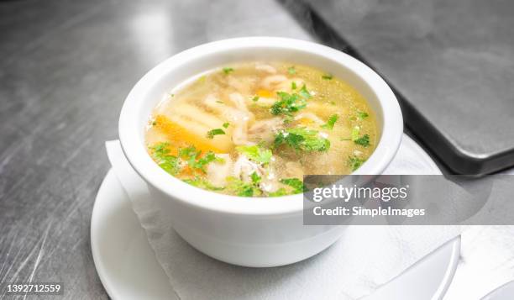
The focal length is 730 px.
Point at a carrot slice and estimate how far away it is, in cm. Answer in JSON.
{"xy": [184, 136], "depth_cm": 37.3}
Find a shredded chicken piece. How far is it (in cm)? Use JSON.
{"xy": [233, 115], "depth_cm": 38.6}
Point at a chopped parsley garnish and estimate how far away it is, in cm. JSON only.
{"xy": [301, 139], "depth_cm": 36.3}
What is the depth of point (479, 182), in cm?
42.9
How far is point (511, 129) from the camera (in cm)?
46.0
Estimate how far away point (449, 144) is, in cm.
44.4
